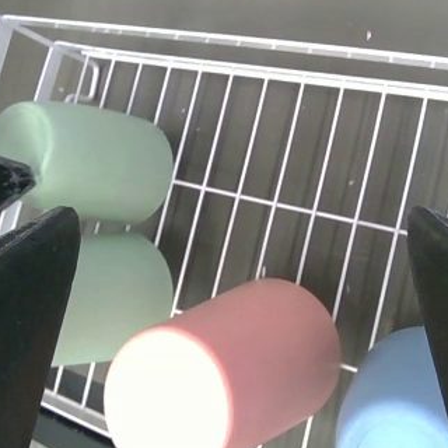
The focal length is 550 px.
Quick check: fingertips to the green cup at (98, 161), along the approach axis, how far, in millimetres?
Looking down the gripper's axis, the fingertips are behind the green cup at (98, 161) by 120mm.
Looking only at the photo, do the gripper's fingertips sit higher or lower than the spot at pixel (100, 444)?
The gripper's fingertips are higher in the photo.
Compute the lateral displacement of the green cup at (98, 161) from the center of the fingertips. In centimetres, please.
The horizontal offset in the image from the tool tip to the green cup at (98, 161) is 8.9cm left.
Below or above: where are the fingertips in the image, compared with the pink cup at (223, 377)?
In the image, the fingertips are above the pink cup at (223, 377).
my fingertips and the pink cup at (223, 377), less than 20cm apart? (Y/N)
Y
